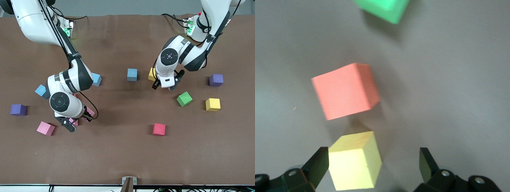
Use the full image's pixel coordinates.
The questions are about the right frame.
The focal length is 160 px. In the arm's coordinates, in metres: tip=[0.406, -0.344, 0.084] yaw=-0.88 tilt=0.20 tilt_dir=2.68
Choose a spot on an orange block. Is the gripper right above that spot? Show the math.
Orange block: at (346, 96)
Spot straight below the gripper: (388, 125)
Offset right in the image ≈ -0.043 m
Offset up in the image ≈ 0.058 m
Image right, in the arm's axes = (cos(yaw), sin(yaw)) = (cos(-0.88), sin(-0.88)) = (0.637, -0.771)
Image up, in the arm's axes = (-sin(yaw), cos(yaw)) = (0.771, 0.637)
Move = offset right * image right + offset up * image up = -0.043 * (0.637, -0.771) + 0.058 * (0.771, 0.637) = (0.017, 0.070) m
Target = tip + move = (0.406, -0.344) + (0.017, 0.070) = (0.423, -0.274) m
Distance to move = sqrt(0.017^2 + 0.070^2) = 0.072 m
Lined up (within 0.02 m)? 0.072 >= 0.02, so no
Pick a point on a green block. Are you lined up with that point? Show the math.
Green block: at (383, 7)
Spot straight below the gripper: (388, 125)
Offset right in the image ≈ 0.006 m (measured parallel to the ground, though from here the point appears left of the landing spot)
Offset up in the image ≈ 0.157 m
Image right, in the arm's axes = (cos(yaw), sin(yaw)) = (cos(-0.88), sin(-0.88)) = (0.637, -0.771)
Image up, in the arm's axes = (-sin(yaw), cos(yaw)) = (0.771, 0.637)
Move = offset right * image right + offset up * image up = 0.006 * (0.637, -0.771) + 0.157 * (0.771, 0.637) = (0.125, 0.095) m
Target = tip + move = (0.406, -0.344) + (0.125, 0.095) = (0.531, -0.249) m
Distance to move = sqrt(0.125^2 + 0.095^2) = 0.157 m
Lined up (within 0.02 m)? 0.157 >= 0.02, so no
